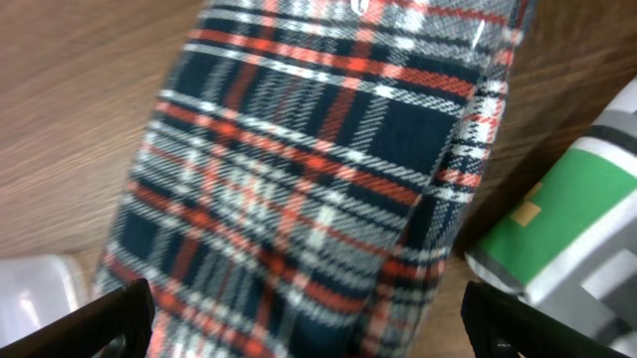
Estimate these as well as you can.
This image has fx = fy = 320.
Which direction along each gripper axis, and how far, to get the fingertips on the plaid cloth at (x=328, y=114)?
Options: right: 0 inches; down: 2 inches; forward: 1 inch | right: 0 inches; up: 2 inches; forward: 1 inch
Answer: right: 0 inches; up: 2 inches; forward: 1 inch
